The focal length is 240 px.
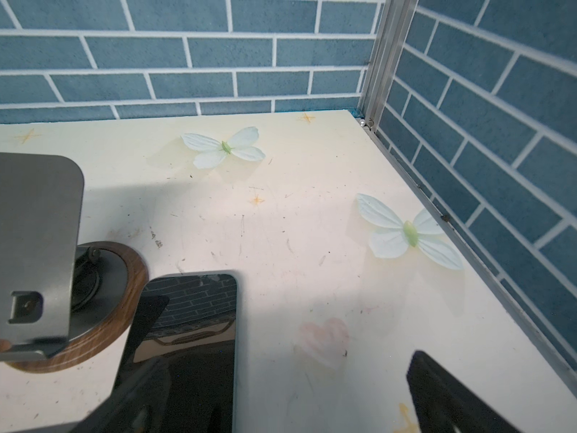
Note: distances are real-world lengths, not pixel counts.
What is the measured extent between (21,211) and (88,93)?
32.0cm

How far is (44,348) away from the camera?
11.8 centimetres

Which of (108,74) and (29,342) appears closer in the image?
(29,342)

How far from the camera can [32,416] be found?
13.3 centimetres

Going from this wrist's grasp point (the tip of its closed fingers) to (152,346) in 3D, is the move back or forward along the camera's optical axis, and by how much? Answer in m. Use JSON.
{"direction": "forward", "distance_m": 0.064}

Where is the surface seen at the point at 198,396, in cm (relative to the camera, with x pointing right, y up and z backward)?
(-5.3, -10.0, -14.0)

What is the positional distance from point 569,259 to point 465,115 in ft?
0.567

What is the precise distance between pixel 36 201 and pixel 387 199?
0.295m

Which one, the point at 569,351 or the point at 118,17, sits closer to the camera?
the point at 569,351

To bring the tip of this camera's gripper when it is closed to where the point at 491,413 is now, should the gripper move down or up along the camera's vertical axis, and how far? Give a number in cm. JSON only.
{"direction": "down", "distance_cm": 5.9}

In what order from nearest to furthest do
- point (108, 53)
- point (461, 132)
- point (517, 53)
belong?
1. point (517, 53)
2. point (461, 132)
3. point (108, 53)

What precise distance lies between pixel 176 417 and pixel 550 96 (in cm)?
36.3

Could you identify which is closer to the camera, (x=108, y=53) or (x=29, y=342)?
(x=29, y=342)

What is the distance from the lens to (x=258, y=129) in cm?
36.8

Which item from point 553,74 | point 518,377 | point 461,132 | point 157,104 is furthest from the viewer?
point 157,104

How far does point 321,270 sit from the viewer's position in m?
0.214

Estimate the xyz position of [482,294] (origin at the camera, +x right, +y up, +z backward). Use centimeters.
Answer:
(16.6, -6.3, -21.0)

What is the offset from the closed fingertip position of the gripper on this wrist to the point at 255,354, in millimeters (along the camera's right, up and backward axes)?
(-20, -36, -72)

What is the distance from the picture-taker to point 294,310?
188 millimetres

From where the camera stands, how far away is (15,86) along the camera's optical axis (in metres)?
0.337

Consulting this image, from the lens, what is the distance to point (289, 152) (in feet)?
1.095

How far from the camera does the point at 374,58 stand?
16.49 inches

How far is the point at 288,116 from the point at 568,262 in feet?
1.172

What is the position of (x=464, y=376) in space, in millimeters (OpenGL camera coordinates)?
(121, -104, -167)

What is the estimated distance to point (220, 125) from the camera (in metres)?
0.368

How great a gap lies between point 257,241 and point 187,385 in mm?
118

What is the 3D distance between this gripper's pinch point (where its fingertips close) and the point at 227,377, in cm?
7.6
